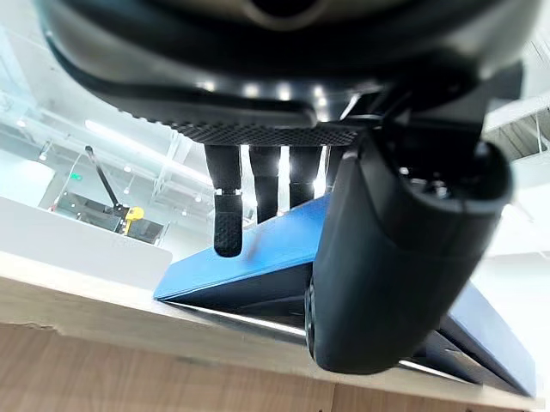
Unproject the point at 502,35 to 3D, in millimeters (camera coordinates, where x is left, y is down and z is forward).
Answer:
(-36, -30, 42)

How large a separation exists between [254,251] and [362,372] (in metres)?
0.068

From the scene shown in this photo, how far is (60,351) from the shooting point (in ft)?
0.460

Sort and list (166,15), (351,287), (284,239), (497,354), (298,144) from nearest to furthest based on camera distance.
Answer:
1. (166,15)
2. (351,287)
3. (298,144)
4. (284,239)
5. (497,354)

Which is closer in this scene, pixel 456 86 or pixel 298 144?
pixel 456 86

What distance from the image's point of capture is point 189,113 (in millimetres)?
58

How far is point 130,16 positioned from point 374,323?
0.257 feet

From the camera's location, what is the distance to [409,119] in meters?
0.049

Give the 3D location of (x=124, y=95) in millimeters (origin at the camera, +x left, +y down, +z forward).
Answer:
(33, -25, 52)

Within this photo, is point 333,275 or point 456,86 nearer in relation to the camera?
point 456,86

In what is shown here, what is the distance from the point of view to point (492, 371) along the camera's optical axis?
202 millimetres

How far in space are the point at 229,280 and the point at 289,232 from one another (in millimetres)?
38

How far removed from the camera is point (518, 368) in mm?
232

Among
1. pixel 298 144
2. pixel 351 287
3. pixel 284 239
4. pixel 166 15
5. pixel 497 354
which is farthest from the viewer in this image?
pixel 497 354

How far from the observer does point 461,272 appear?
5.2 centimetres

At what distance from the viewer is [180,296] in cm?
14.7

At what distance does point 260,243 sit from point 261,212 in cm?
3.9

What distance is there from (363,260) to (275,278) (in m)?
0.065

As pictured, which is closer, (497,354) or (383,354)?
(383,354)

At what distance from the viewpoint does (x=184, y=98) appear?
5.4 centimetres

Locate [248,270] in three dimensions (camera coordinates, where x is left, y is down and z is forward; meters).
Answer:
(0.018, 0.024, 0.118)

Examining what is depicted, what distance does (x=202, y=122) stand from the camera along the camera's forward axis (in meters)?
0.063

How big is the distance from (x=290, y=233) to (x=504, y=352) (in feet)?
0.705
